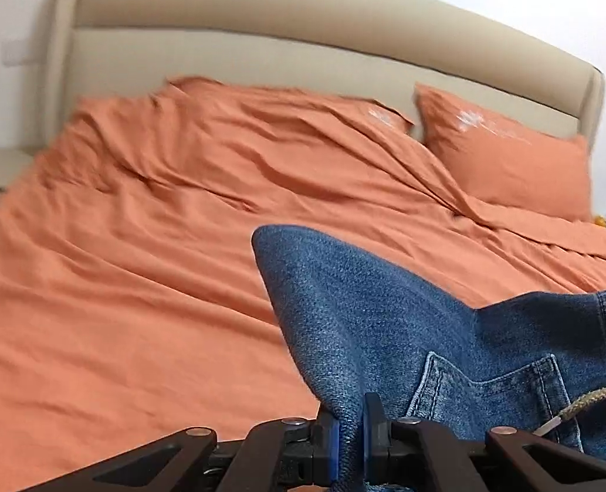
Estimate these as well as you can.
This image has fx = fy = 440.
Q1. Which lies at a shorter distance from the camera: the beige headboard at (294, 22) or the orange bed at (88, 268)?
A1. the orange bed

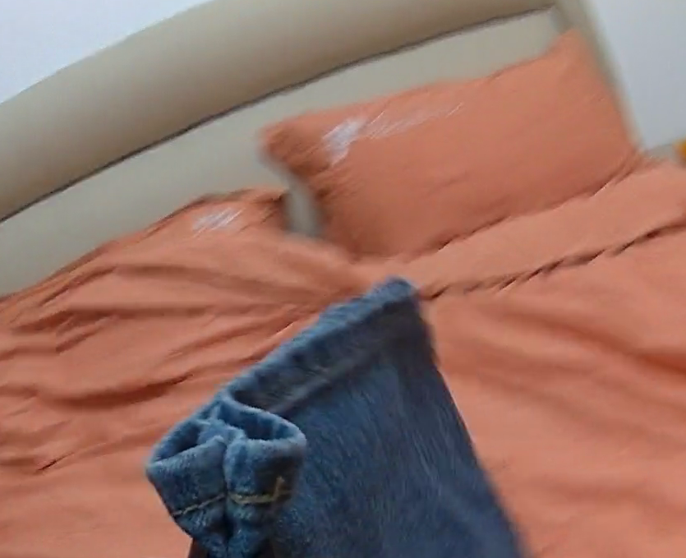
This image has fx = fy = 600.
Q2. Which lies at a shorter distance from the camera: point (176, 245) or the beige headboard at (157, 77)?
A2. point (176, 245)

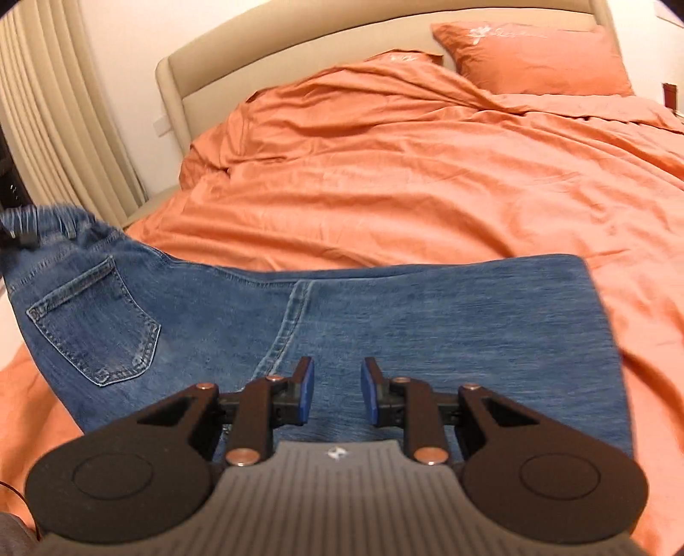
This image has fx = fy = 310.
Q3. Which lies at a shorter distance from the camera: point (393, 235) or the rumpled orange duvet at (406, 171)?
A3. point (393, 235)

